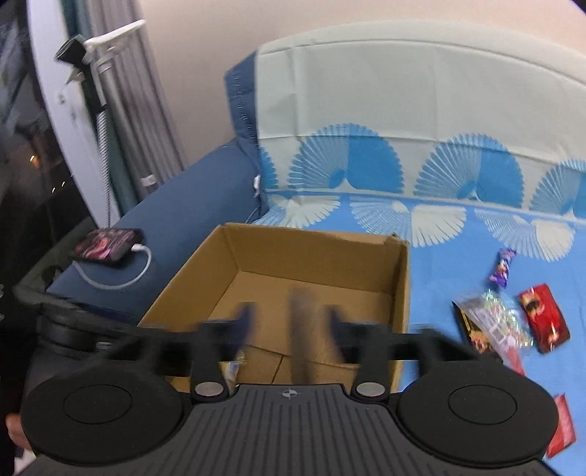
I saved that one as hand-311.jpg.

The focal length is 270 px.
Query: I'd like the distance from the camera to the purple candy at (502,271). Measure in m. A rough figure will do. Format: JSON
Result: {"answer_m": 0.36}
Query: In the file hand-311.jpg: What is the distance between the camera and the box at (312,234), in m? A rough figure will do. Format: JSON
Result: {"answer_m": 0.38}
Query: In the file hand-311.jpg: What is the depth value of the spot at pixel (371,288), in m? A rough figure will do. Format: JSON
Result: {"answer_m": 0.39}
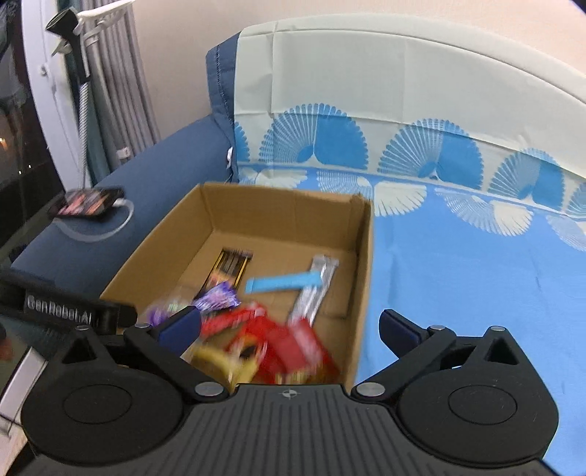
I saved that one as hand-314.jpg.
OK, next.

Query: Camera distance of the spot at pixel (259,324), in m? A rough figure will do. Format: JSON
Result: {"answer_m": 0.33}
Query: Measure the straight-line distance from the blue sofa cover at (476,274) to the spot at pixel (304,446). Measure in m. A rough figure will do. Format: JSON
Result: {"answer_m": 0.49}
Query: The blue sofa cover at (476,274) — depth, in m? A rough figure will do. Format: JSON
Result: {"answer_m": 0.40}
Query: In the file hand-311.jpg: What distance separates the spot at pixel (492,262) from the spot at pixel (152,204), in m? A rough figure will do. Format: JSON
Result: {"answer_m": 0.66}
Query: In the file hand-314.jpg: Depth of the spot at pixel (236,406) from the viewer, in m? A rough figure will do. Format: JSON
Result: {"answer_m": 0.05}
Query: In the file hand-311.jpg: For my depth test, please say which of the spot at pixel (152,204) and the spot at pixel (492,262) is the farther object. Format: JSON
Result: {"answer": "spot at pixel (152,204)"}
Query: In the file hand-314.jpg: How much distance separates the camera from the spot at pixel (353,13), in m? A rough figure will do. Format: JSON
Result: {"answer_m": 0.46}
